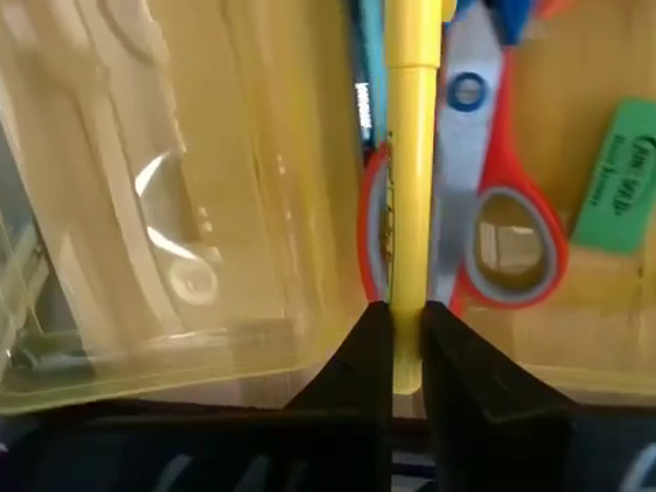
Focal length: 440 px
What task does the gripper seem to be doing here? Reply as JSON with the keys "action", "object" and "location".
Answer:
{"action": "picking up or putting away", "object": "yellow pen", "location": "over clear yellowish trays of stationery"}
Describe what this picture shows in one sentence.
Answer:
Black gripper fingers hold a yellow pen above clear yellowish trays, with red-handled scissors and a green eraser on the right and a mostly empty-looking compartment on the left.
If I drew a straight line from the point at (x=131, y=179) to the yellow pen near (x=412, y=125), how long would it be? Use millimeters. Number only.
Answer:
156
What's the range from the camera to the yellow pen near (x=412, y=125)? Use millimeters. Number only.
Answer:
87
